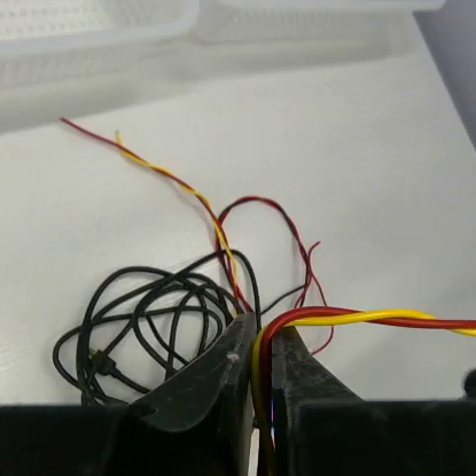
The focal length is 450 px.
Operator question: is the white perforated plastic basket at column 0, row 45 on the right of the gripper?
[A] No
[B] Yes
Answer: [A] No
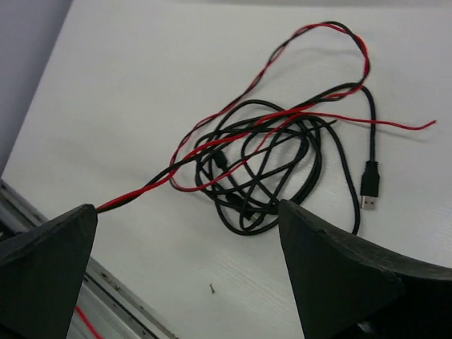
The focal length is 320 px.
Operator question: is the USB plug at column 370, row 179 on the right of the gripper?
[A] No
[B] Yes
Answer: [B] Yes
